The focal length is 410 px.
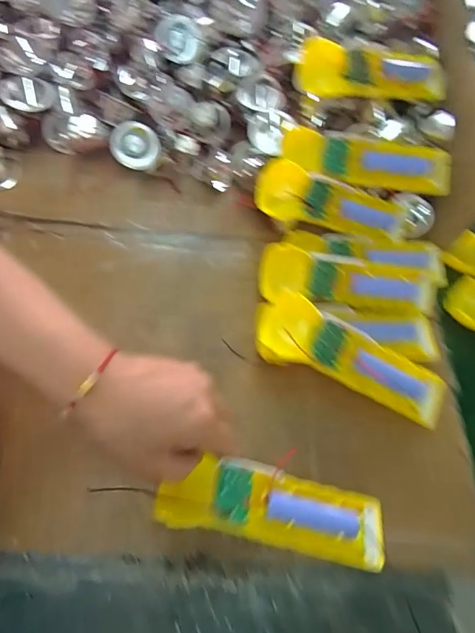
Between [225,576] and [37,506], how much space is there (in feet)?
0.465

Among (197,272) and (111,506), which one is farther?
(197,272)

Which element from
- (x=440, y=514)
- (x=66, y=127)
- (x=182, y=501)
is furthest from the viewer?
(x=66, y=127)

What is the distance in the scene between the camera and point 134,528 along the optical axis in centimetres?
31.2

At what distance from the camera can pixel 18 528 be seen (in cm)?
29.9

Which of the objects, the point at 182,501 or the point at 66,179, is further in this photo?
the point at 66,179

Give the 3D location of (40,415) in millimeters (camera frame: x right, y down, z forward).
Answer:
(-151, 73, 317)

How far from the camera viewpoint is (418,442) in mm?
362

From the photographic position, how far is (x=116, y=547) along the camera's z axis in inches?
12.15

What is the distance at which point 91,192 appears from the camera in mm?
395

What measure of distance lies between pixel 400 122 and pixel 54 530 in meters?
0.456

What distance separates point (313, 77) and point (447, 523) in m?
0.387

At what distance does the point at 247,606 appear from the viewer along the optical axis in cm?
31.3

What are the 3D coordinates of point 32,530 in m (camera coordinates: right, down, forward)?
(-0.145, 0.146, 0.301)

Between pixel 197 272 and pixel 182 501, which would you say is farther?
pixel 197 272

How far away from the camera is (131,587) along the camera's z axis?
0.305 metres

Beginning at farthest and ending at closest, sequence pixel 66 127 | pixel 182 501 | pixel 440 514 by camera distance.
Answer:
pixel 66 127, pixel 440 514, pixel 182 501

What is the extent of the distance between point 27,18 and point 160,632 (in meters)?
0.532

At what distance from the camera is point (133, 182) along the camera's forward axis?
40.4cm

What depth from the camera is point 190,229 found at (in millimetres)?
409

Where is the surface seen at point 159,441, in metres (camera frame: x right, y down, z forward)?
(-0.050, 0.076, 0.269)

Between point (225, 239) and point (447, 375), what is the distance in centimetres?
23.7

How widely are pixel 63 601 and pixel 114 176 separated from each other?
348 mm
